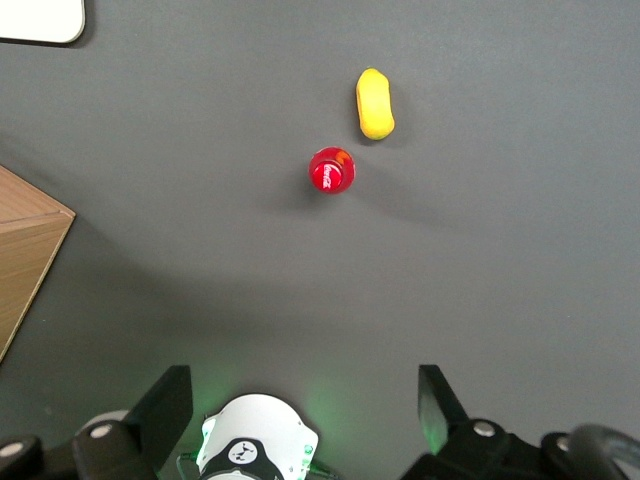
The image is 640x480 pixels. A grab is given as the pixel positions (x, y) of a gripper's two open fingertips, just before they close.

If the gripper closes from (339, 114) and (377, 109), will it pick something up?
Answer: No

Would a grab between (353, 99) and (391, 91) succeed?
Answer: Yes

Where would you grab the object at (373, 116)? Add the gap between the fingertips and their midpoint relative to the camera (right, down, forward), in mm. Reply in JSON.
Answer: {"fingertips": [[350, 109], [395, 101]], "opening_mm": 58, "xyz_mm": [61, -170, 484]}

